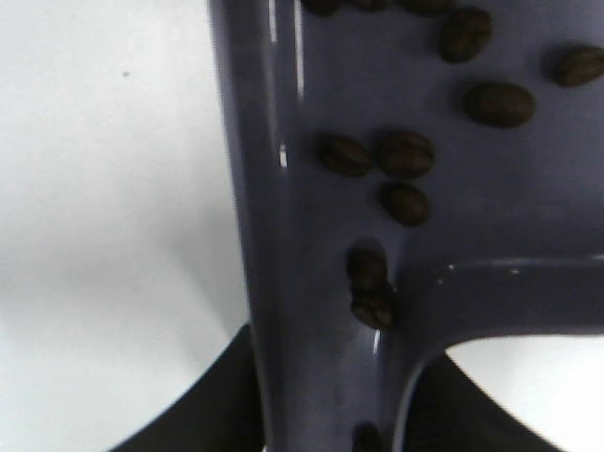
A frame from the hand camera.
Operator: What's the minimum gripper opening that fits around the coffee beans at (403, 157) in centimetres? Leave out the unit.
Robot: 1
